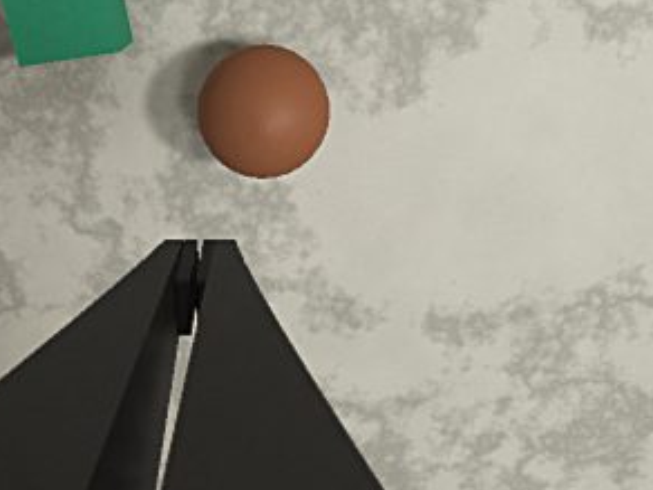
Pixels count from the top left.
Which of the two, the surface at <36, 287> or the block at <65, 14>, is further from the camera?
the surface at <36, 287>
How far is the ball at <262, 110> from me, looking through this camera? Roughly is fine.
around 20 cm
The surface at <260, 236> nearer to the lens than the surface at <267, 144>? True or false?
false
What's the camera's distance to the surface at <443, 101>? Roughly is fine.
around 24 cm
Camera-to-surface at <557, 204> range? Roughly is fine.
around 26 cm
